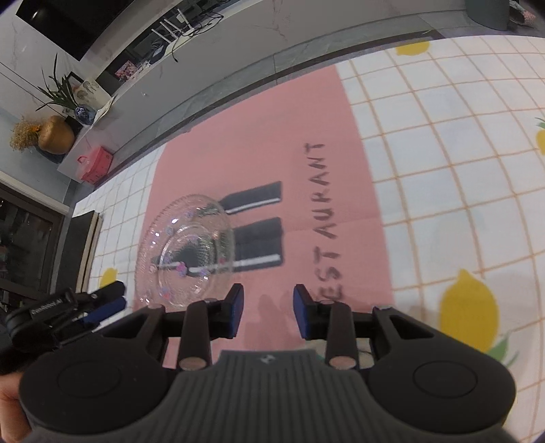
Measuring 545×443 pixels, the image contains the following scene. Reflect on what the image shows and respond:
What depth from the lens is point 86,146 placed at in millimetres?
1497

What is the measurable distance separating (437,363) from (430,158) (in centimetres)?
18.0

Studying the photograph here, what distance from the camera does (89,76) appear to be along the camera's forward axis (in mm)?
1191

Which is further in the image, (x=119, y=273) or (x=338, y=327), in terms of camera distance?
(x=119, y=273)

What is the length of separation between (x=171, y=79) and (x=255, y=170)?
127.4 centimetres

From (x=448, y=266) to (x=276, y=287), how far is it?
0.135 metres

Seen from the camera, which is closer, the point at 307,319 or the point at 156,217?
the point at 307,319

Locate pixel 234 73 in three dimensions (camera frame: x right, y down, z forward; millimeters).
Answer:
(-186, -825, 1163)

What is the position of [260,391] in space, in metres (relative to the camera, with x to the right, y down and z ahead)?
(-0.002, 0.034, 0.046)

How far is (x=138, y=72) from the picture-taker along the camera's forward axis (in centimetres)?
119.6

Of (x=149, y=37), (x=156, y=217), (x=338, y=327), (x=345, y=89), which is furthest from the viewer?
(x=149, y=37)

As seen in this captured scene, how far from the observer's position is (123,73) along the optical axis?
126.4 cm

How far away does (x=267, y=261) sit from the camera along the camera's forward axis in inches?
8.50

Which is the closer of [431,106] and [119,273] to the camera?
[431,106]

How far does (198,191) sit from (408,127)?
0.782 feet

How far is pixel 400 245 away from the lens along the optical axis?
6.61 inches

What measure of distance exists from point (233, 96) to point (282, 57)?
314mm

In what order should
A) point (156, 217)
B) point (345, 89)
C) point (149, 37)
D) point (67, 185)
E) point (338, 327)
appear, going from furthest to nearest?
point (67, 185) > point (149, 37) > point (156, 217) > point (345, 89) > point (338, 327)

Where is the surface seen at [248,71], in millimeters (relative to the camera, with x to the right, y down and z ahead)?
(-107, -801, 1112)

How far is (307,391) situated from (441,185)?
0.186 metres

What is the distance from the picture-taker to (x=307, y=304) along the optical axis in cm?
10.0

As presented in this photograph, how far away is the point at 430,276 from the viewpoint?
150mm

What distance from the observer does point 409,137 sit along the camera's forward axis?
0.189m
